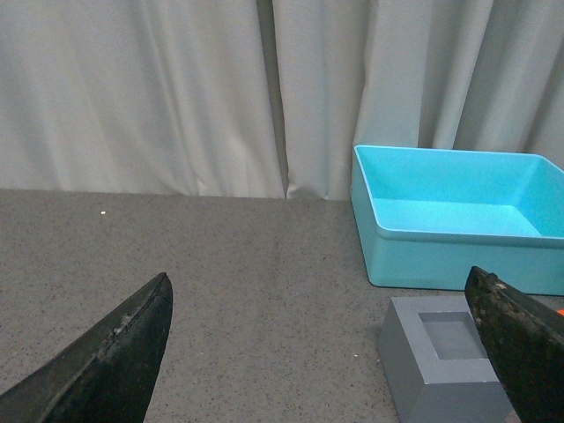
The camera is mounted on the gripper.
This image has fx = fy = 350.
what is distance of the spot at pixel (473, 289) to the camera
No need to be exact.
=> approximately 10 centimeters
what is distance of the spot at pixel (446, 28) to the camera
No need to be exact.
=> approximately 51 centimeters
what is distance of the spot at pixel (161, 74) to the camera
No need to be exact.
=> approximately 55 centimeters
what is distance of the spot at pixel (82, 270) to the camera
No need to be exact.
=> approximately 48 centimeters
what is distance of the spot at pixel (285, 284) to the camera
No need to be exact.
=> approximately 47 centimeters
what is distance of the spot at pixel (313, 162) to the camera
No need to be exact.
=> approximately 60 centimeters
